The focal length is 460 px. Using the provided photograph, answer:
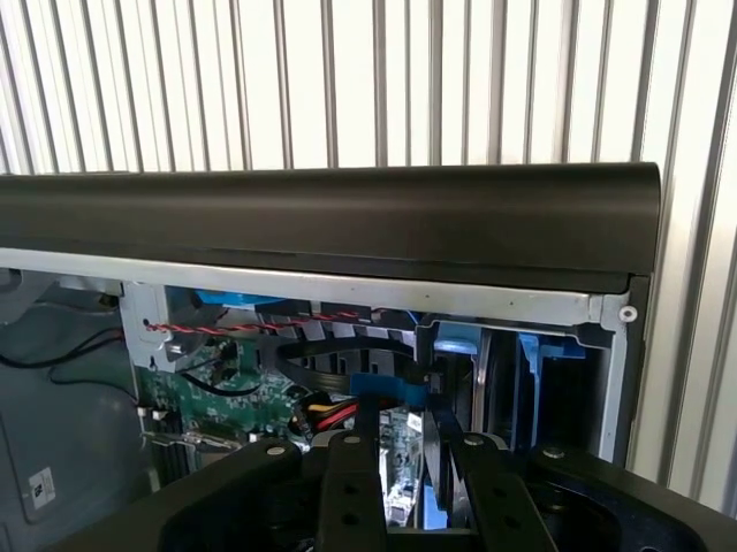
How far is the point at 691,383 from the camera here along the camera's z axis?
28.9cm

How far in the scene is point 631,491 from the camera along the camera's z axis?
0.276 feet

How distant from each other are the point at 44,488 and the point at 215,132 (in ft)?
1.097

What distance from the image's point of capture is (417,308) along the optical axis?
0.530ft

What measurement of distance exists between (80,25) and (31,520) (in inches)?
16.94

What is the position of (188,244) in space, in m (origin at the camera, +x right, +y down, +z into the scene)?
(-0.077, -0.016, 0.195)

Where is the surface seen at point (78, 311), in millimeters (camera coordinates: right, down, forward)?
(-217, 23, 336)

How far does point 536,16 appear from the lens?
10.83 inches

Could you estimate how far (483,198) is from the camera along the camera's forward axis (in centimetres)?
14.5

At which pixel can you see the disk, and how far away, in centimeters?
(458, 340), 16.9 centimeters

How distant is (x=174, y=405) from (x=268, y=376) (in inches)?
5.15

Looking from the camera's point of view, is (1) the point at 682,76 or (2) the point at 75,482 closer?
(1) the point at 682,76

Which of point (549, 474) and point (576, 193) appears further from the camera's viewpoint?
point (576, 193)

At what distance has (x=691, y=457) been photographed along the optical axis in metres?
0.301

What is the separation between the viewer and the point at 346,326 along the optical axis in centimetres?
25.8

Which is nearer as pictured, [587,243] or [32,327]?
[587,243]

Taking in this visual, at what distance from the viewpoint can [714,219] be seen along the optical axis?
0.263 metres

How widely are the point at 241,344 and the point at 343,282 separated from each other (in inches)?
10.23
